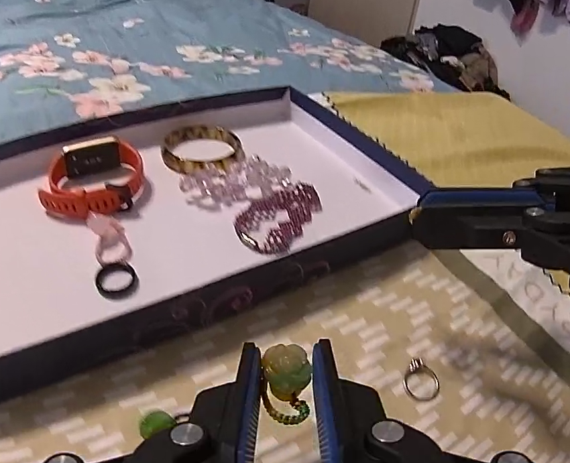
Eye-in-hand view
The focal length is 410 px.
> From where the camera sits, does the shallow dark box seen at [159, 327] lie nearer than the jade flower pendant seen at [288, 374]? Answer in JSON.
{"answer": false}
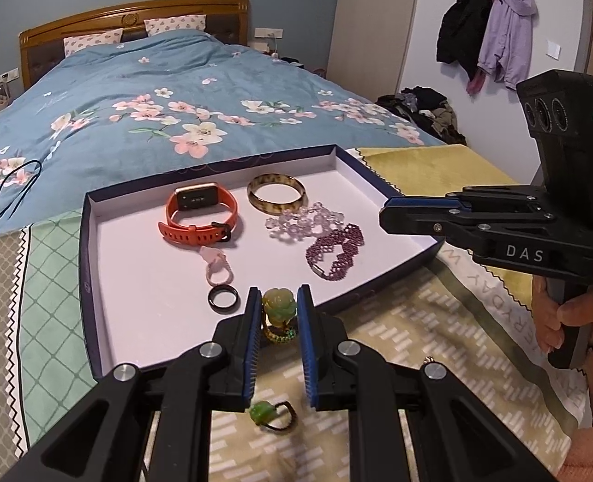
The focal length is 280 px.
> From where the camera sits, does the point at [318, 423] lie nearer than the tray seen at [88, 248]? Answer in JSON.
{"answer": true}
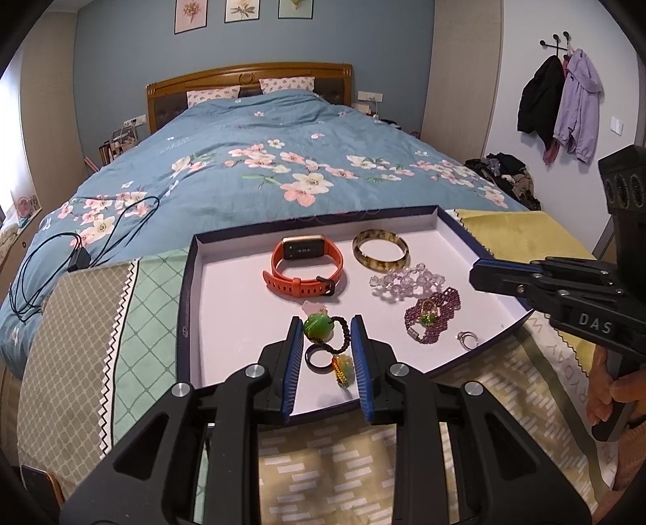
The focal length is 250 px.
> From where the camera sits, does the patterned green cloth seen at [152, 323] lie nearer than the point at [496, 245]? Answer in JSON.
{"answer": true}
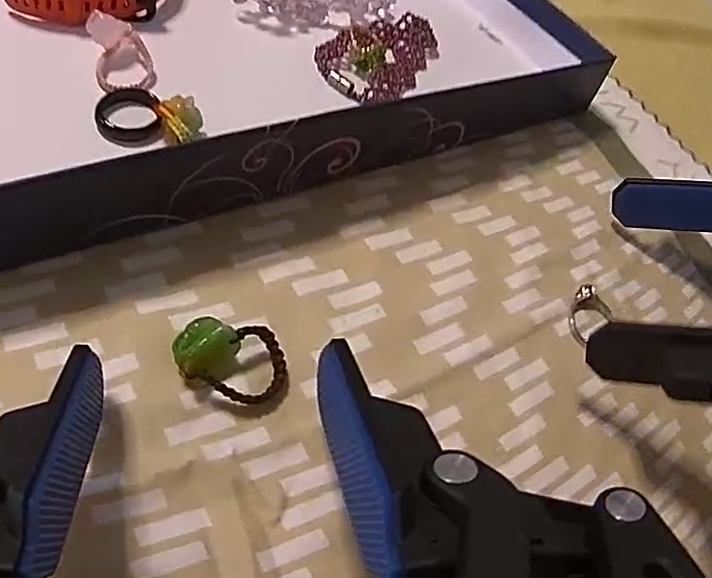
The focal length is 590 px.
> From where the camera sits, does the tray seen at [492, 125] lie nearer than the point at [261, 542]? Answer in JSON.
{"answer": false}
